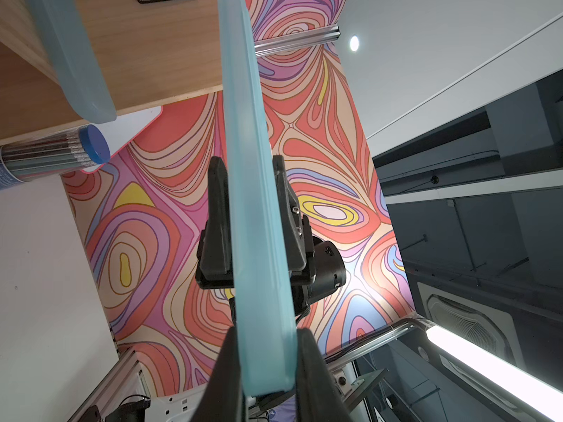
When you look at this photo, can you tell me which of the two, the spot at (x=533, y=221) or the spot at (x=279, y=279), is positioned farther away from the camera that took it?
the spot at (x=533, y=221)
How distant is the spot at (x=305, y=334) from the spot at (x=533, y=221) (inches)?
92.6 in
From this vantage point, how far off is the spot at (x=44, y=243) (inches)?
19.7 in
How far off is the spot at (x=537, y=228) from whoever took this picture (inches)?
65.3 in
How far away from the viewer does the spot at (x=110, y=161) sit (inches)?
27.6 in
Find the distance between the spot at (x=534, y=251) and the camera. Measure in inches.
68.0 in
How far is the spot at (x=305, y=334) from me, looking through this camera (inches)?
3.4 in
